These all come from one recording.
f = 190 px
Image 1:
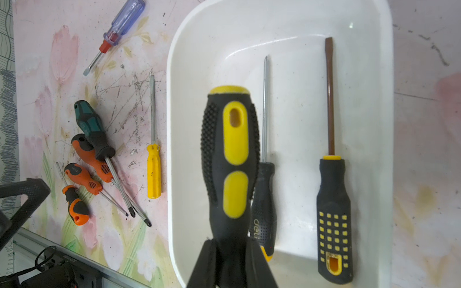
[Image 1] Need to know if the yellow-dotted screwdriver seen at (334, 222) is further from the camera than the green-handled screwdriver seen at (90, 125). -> nope
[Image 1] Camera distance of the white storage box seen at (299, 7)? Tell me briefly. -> Maybe 15.6 centimeters.
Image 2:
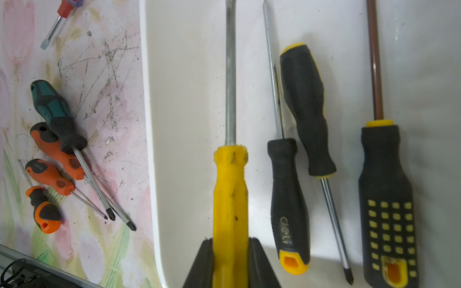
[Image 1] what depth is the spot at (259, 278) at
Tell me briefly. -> Somewhere near 6.8 centimeters.
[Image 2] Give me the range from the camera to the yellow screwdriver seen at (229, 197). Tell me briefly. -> Around 8.7 centimeters.
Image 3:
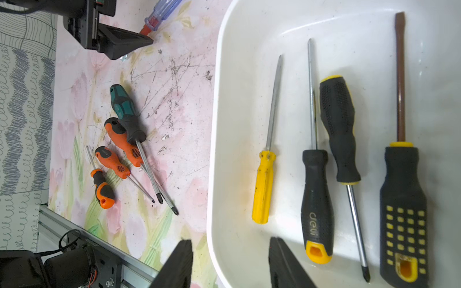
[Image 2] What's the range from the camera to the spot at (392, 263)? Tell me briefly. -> Approximately 11.1 centimeters.
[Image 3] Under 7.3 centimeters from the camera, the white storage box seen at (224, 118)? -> nope
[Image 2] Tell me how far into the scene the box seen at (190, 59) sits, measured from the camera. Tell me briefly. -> Roughly 15.8 centimeters from the viewpoint.
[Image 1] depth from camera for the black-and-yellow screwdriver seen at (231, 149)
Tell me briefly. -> About 7.5 centimeters.
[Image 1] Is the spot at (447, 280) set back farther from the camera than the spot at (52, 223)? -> nope
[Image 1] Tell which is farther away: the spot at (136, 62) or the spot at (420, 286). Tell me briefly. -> The spot at (136, 62), I'd say.
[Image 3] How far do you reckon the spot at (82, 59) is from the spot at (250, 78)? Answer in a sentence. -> The distance is about 45.4 centimeters.
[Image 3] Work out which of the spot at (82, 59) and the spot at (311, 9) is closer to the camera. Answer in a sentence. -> The nearer one is the spot at (311, 9).
